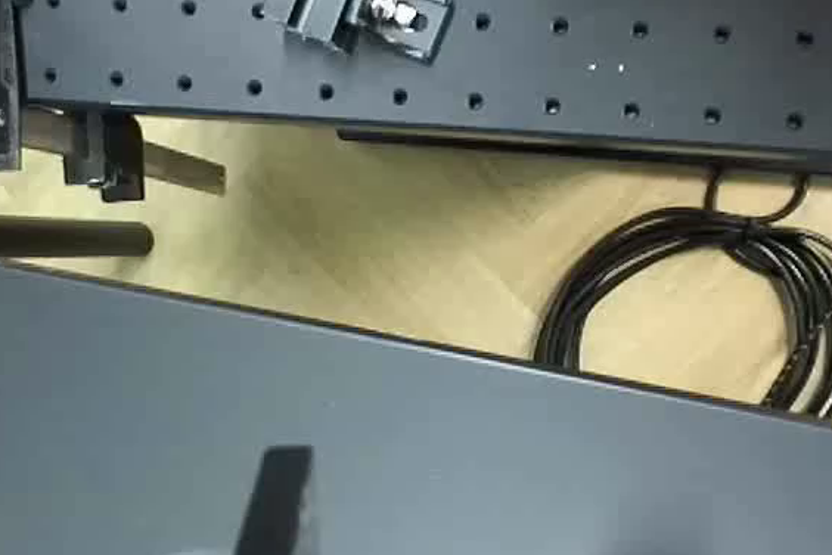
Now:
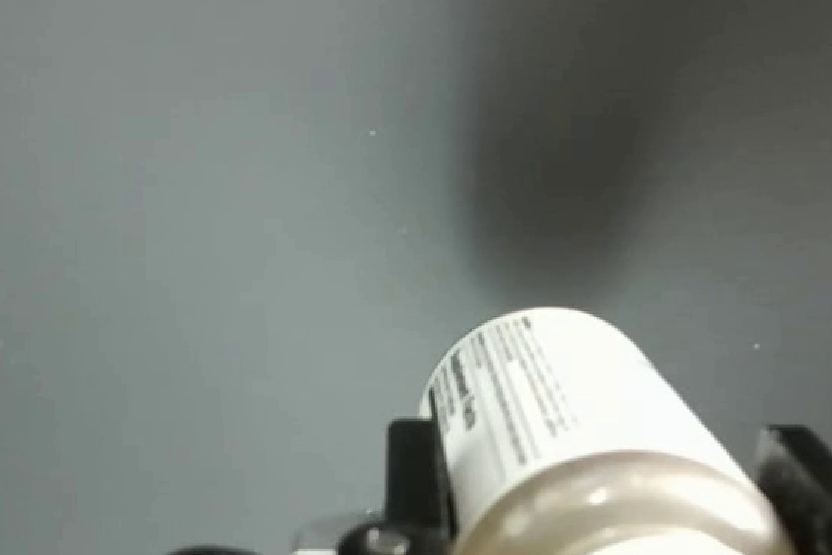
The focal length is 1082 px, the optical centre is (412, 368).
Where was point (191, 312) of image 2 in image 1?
out of view
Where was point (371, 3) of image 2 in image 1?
[490, 499]
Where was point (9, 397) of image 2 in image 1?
out of view
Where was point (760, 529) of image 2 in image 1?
moved
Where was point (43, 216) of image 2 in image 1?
out of view
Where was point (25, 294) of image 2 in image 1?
out of view
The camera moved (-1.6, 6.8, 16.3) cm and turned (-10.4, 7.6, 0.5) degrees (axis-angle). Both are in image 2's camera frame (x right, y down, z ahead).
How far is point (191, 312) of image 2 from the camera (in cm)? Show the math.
Same point in image 1: out of view, so can't triangulate
Estimated depth ≈ 31.3 cm
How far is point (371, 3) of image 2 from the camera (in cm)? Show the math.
Same point in image 1: (490, 499)
Lens distortion: small
With the camera's turn undone = (490, 499) rotated by (10.4, -7.6, -0.5) degrees = (346, 302)
Parallax in y = 302 - 3 = 299 px
Pixels from centre = 302 - 368 = -66 px
Depth = (focal length × move down - pixels from centre × move ahead) / parallax = (1082 × 6.8 - (-66) × 16.3) / 299 = (7357.6 - (-1075.8)) / 299 = 8433.4 / 299 = 28.2 cm
